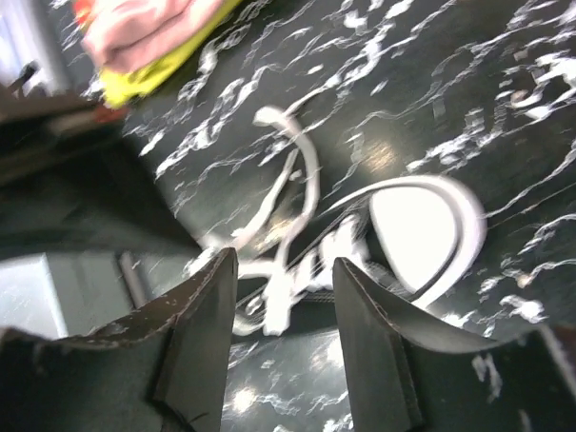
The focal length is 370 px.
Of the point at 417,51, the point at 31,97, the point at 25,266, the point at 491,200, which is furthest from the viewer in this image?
the point at 25,266

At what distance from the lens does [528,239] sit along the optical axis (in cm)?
23.6

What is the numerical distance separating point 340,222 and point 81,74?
0.42 metres

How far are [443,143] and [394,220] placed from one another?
0.07m

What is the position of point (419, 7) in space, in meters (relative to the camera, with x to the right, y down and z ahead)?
(0.098, -0.155, 0.275)

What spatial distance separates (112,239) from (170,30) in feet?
0.82

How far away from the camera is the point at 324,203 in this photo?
30.4 centimetres

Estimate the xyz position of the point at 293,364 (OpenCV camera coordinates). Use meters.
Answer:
(0.005, 0.124, 0.310)

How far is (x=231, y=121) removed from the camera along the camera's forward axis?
35.3 cm

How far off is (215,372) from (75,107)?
138 millimetres

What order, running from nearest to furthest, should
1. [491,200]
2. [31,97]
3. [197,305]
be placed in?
[197,305] → [31,97] → [491,200]

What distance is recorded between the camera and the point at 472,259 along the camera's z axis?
22.9 centimetres

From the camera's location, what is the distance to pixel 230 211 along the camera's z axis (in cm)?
34.8

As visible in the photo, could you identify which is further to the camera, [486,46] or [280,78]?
[280,78]

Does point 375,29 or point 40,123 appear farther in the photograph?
point 375,29

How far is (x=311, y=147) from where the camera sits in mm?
312

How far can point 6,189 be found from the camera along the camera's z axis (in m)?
0.13

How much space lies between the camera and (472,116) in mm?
255

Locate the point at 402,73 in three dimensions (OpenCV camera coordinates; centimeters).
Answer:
(8.6, -10.7, 27.9)

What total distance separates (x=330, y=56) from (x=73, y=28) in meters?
0.39

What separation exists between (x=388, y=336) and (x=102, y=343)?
5.1 cm

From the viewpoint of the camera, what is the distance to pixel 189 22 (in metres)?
0.34

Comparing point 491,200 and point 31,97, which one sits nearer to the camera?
point 31,97
